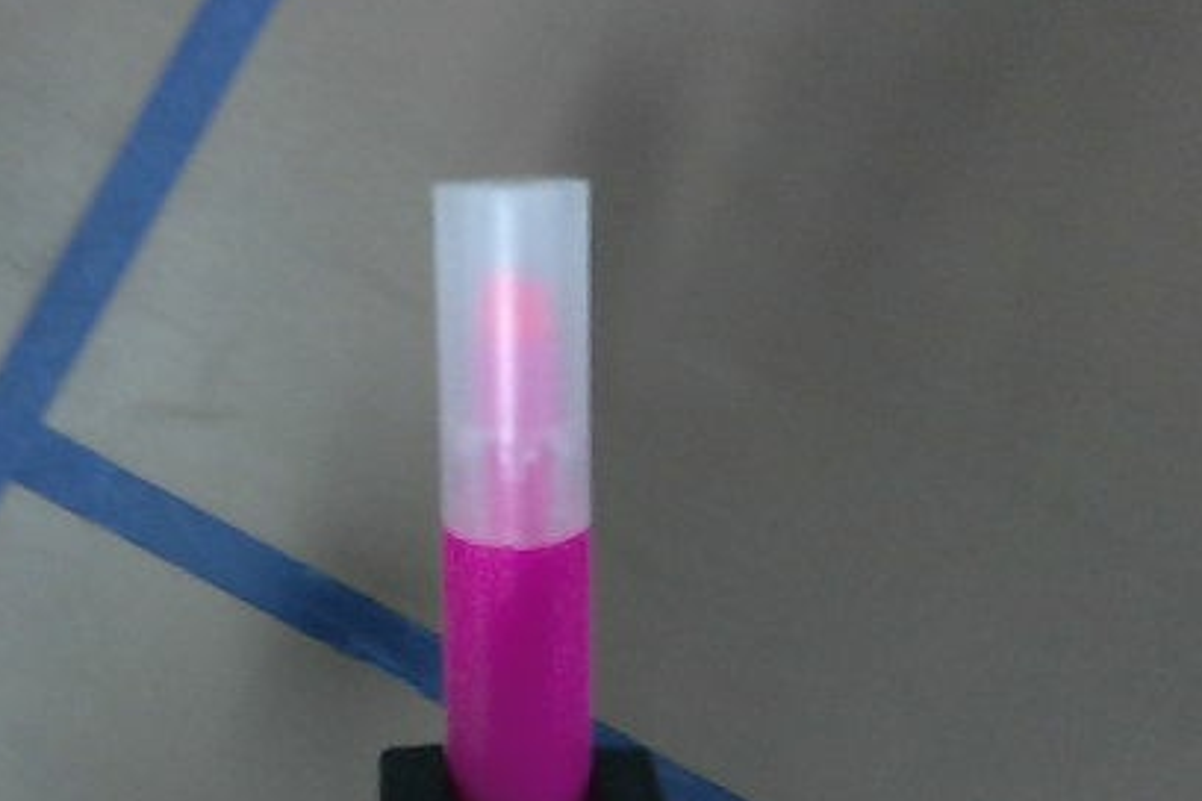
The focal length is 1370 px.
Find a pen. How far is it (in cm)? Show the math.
Pixel: (508, 237)
Edges: (445, 613), (587, 612)
Size in pixels = sqrt((587 - 445)^2 + (613 - 612)^2) = 142 px
Physical size ≈ 1.5 cm
Distance = focal length * physical size / size in pixels = 1370 * 1.5 / 142 = 14.5 cm
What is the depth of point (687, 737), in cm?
22.6
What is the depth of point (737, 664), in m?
0.225
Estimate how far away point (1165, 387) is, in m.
0.223
